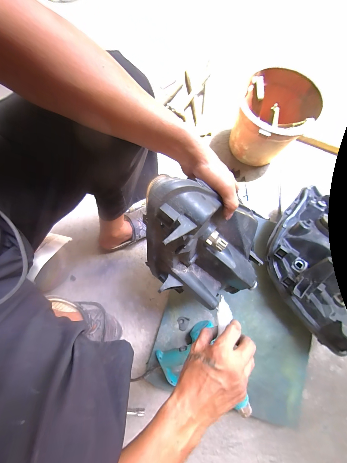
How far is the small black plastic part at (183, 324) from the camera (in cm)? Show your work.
Endpoints: (183, 316), (183, 331)
Real span ≈ 4.5 cm
Apparent span = 331 - 316 = 15 px
Focal length ≈ 180 px
Distance from the camera = focal length * real span / apparent span = 180 * 4.5 / 15 = 54.0 cm
